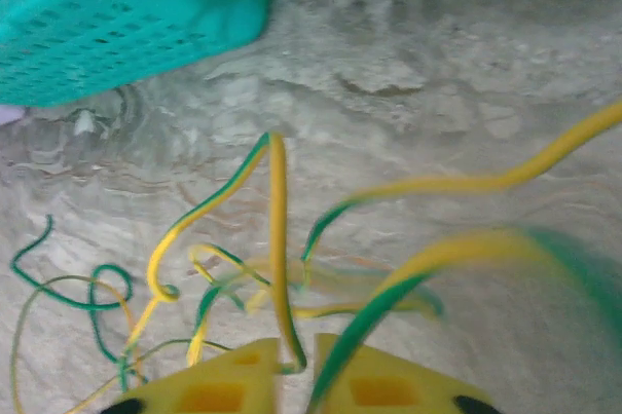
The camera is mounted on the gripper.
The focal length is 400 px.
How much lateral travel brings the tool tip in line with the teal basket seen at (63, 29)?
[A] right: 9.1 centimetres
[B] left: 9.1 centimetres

B

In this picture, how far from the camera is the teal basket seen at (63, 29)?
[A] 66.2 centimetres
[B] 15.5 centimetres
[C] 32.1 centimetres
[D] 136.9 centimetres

B

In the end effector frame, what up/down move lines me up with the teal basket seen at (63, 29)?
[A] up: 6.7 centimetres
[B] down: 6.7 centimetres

A

